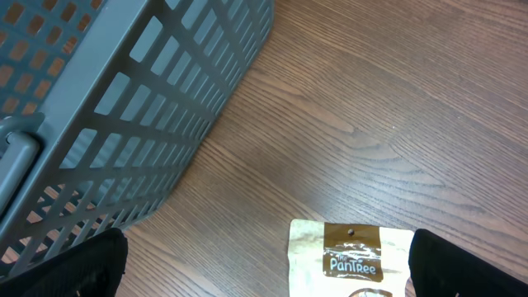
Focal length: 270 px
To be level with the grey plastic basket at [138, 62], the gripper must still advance 9.0 cm.
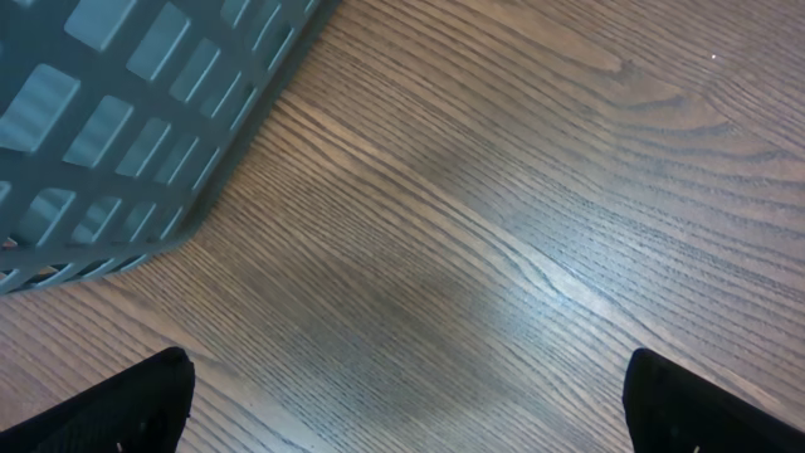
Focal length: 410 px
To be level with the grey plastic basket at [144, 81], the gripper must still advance 7.7 cm.
